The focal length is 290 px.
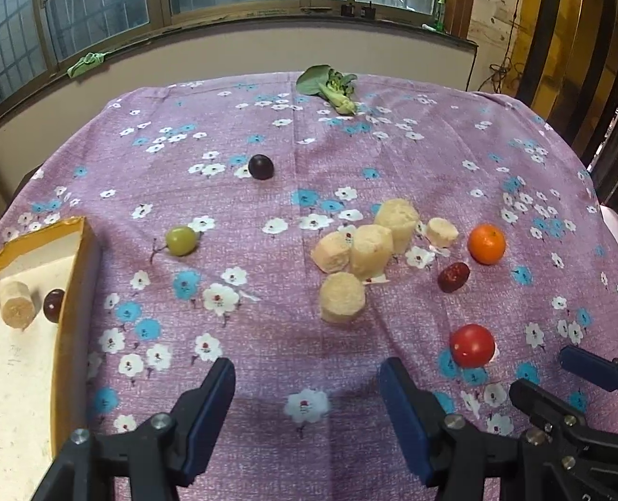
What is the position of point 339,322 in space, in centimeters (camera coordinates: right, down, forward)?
(2.0, 4.7, 18.7)

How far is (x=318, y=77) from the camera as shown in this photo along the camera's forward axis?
0.465 m

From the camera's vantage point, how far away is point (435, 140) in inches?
14.64

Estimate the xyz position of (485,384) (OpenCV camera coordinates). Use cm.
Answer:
(12.3, 8.9, 16.0)

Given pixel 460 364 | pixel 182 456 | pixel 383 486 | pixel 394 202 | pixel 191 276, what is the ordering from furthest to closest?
pixel 394 202 → pixel 191 276 → pixel 460 364 → pixel 383 486 → pixel 182 456

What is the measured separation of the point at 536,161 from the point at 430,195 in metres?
0.303

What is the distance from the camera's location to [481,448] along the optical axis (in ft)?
0.181

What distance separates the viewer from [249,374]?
0.541 feet

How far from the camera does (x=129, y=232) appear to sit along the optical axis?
22.9 cm

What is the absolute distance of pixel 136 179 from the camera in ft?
1.008

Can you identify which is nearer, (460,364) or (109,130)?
(460,364)

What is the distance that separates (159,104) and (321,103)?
1.044ft

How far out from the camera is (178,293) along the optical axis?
0.198m

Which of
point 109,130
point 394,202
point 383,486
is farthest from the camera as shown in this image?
point 109,130

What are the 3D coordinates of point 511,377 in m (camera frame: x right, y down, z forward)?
(0.149, 0.087, 0.161)

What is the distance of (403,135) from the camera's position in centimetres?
37.1

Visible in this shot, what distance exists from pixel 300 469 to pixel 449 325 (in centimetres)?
14.1

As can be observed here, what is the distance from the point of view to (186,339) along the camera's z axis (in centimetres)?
18.0

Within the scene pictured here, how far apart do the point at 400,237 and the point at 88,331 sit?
0.257 metres

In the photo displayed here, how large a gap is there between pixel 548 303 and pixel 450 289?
11.4cm

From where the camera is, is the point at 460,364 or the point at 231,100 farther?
the point at 231,100

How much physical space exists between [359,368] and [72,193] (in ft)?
1.316

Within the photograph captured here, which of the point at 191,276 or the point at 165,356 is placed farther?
the point at 191,276
